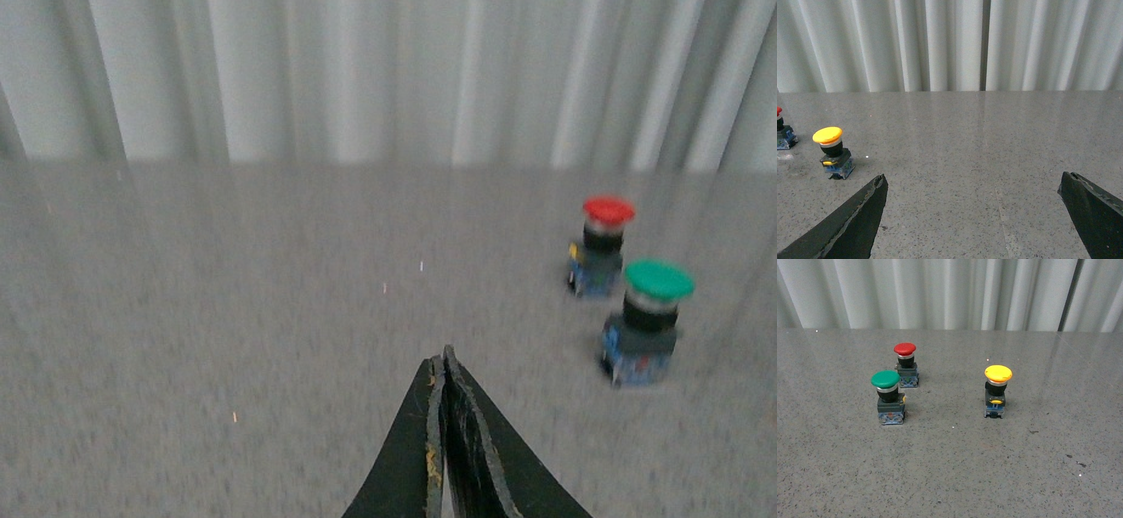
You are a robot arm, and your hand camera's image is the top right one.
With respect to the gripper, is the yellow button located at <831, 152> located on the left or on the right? Left, as far as I can tell.
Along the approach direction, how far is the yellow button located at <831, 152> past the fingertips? About 18.2 cm along the axis.
